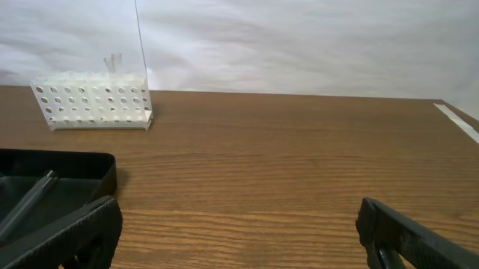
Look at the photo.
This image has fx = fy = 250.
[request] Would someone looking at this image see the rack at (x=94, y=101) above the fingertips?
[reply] yep
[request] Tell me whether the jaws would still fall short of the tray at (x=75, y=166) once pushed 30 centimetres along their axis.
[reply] nope
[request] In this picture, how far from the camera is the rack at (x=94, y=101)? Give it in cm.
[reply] 43.2
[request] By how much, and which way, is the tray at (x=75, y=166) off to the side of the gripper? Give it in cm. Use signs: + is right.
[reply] -22.7
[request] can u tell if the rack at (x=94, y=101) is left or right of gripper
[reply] left
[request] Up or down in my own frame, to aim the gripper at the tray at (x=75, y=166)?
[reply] down
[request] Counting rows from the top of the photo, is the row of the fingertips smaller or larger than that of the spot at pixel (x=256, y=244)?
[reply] smaller
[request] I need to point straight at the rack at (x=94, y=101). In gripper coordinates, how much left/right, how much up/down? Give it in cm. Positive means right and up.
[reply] -26.1, -7.5
